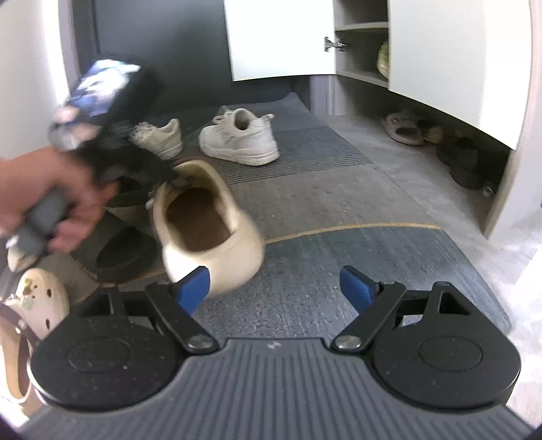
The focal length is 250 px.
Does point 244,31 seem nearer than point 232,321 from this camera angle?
No

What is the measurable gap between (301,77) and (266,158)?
0.570 m

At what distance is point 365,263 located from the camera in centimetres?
34.4

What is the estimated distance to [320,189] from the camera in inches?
20.15

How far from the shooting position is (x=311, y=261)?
358 millimetres

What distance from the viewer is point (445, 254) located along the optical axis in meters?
0.333

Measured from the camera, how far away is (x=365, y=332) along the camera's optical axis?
0.196ft

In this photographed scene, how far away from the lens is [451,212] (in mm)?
419

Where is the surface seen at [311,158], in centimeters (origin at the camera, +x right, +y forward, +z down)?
(9.4, 62.4, -12.7)

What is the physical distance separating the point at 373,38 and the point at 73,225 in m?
1.086

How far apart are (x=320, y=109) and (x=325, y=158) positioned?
0.435 meters

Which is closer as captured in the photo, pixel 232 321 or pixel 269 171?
pixel 232 321

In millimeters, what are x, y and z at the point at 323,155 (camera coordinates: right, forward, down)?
(128, 639, -141)

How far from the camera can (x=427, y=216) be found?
413 mm

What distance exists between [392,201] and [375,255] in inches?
6.28

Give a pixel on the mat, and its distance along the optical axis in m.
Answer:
(305, 189), 0.513 m

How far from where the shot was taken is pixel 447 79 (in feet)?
1.182
